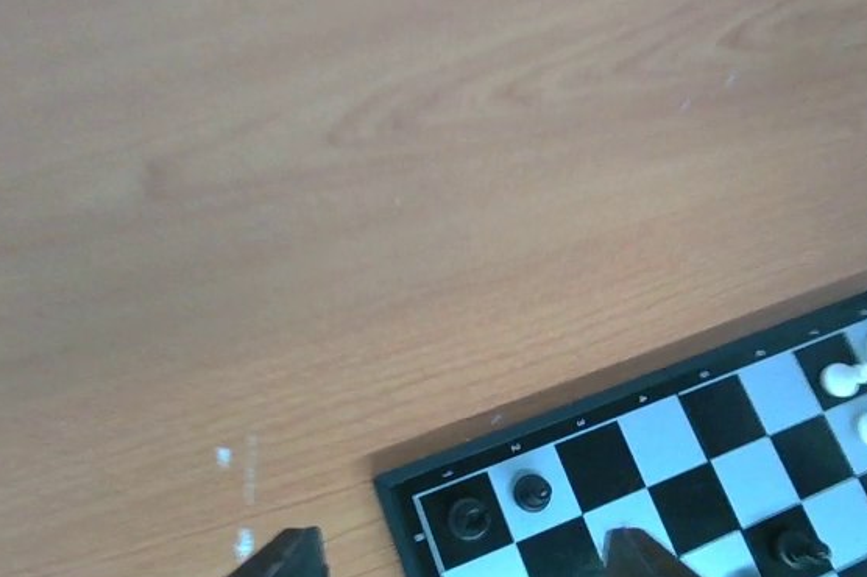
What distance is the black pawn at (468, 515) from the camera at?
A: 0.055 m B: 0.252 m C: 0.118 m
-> B
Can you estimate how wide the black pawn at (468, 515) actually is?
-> 0.017 m
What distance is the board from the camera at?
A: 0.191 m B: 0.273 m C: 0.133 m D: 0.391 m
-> B
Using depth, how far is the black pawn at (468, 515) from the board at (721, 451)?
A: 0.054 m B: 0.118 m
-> B
